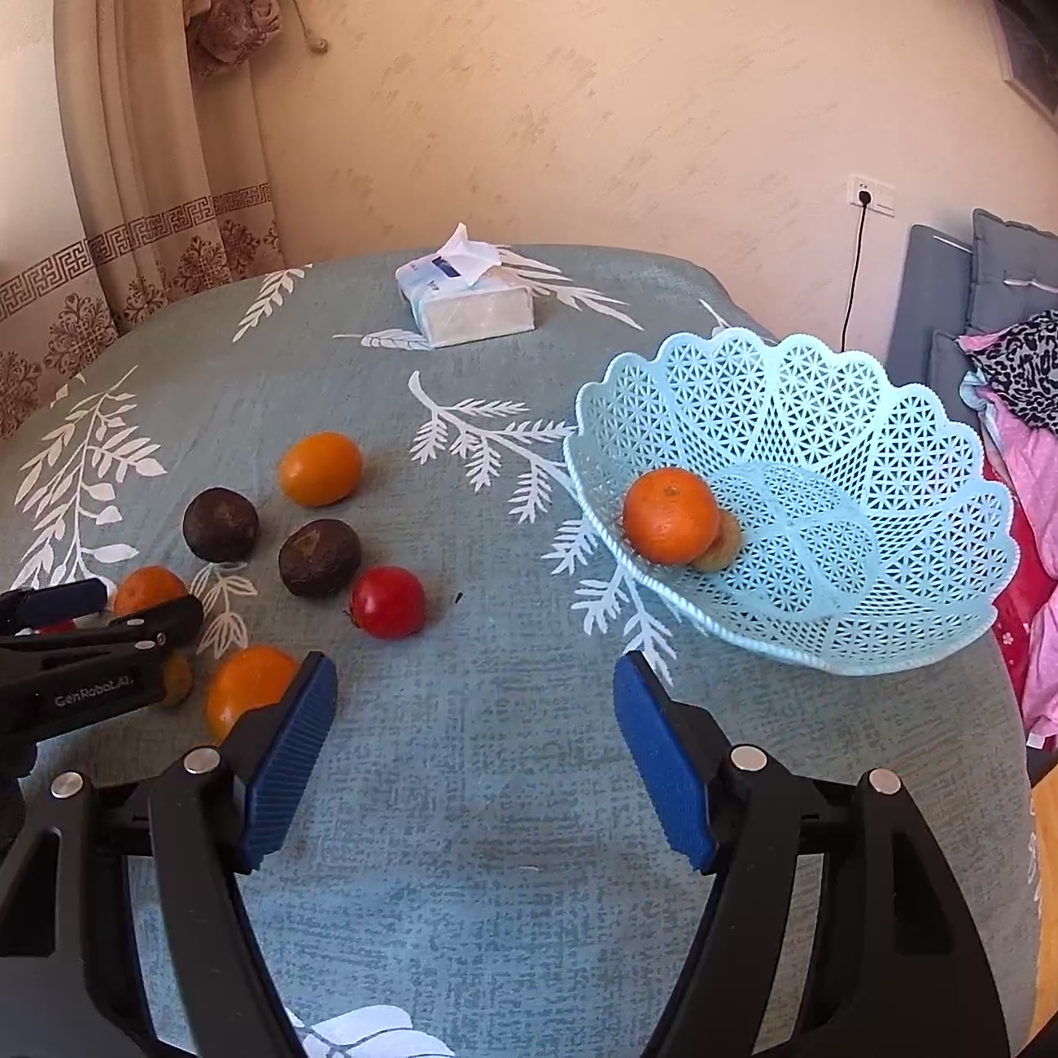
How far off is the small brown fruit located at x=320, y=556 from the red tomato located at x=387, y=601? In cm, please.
around 4.0 centimeters
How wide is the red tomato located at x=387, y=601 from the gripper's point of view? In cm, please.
around 2.9 centimeters
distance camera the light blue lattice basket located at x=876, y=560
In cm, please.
around 18.3 centimeters
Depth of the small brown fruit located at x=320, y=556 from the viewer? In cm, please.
around 20.4 centimeters
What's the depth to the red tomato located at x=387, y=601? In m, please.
around 0.187 meters
